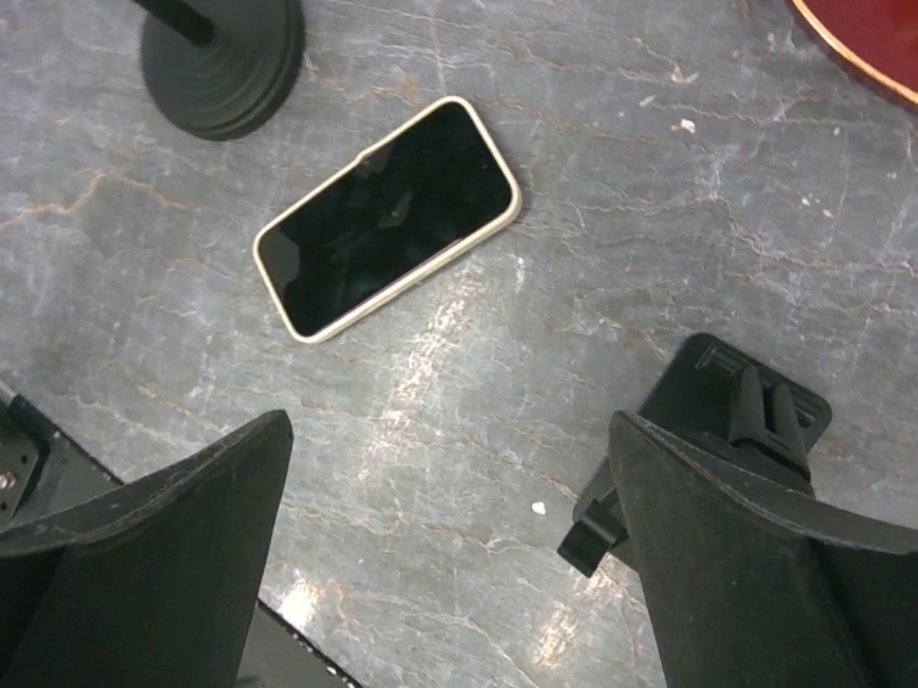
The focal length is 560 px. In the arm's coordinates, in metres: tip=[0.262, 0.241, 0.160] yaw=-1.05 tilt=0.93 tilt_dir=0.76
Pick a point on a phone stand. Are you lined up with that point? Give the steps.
Phone stand: at (221, 60)
Where the gripper would land if lowered vertically: (538, 391)
Gap right in the image ≈ -0.180 m
Gap up in the image ≈ 0.191 m
Image right, in the arm's axes = (cos(yaw), sin(yaw)) = (cos(-1.05), sin(-1.05)) = (0.498, -0.867)
Image up, in the arm's axes = (-sin(yaw), cos(yaw)) = (0.867, 0.498)
Move = gap right * image right + gap up * image up = -0.180 * (0.498, -0.867) + 0.191 * (0.867, 0.498) = (0.076, 0.251) m
New position = tip + move = (0.262, 0.241) + (0.076, 0.251) = (0.338, 0.492) m
Distance to move = sqrt(0.076^2 + 0.251^2) = 0.262 m
Lined up (within 0.02 m)? 0.262 >= 0.02, so no
